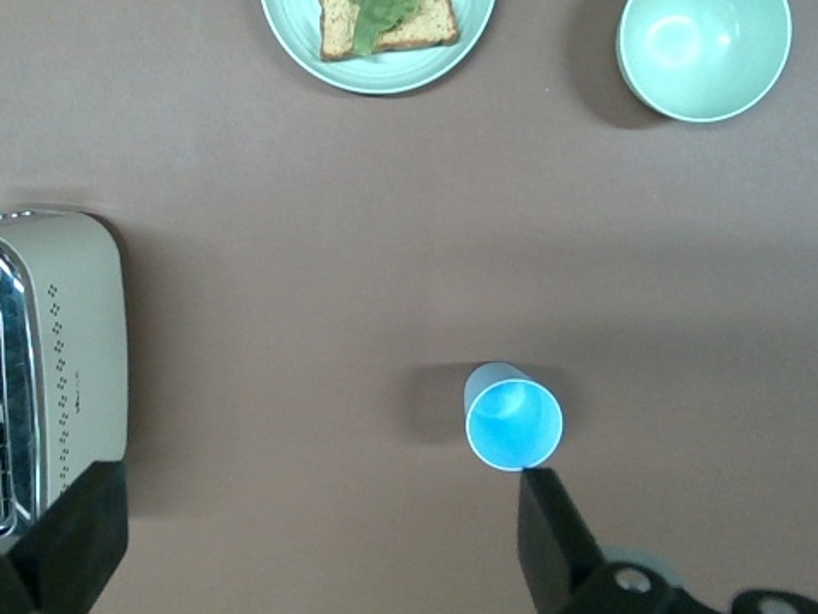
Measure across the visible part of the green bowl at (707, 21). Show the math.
Physical span ≈ 13.3 cm
Opposite edges: (617, 34), (789, 34)
Span in the image = 789 − 617 = 172 px
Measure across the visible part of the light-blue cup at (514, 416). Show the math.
Physical span ≈ 8.1 cm
Opposite edges: (466, 416), (562, 416)
Span in the image = 562 − 466 = 96 px
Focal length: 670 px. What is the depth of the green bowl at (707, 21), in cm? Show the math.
Depth = focal length × physical span ÷ span in the image = 670 × 13.3 ÷ 172 = 51.8 cm
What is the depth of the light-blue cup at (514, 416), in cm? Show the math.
Depth = focal length × physical span ÷ span in the image = 670 × 8.1 ÷ 96 = 56.5 cm
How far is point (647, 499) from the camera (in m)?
0.626
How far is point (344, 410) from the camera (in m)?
0.618
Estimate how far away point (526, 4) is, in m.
0.570
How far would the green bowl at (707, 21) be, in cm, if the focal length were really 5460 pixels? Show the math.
Depth = focal length × physical span ÷ span in the image = 5460 × 13.3 ÷ 172 = 422.2 cm
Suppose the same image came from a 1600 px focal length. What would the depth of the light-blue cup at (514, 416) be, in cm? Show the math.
Depth = focal length × physical span ÷ span in the image = 1600 × 8.1 ÷ 96 = 135.0 cm
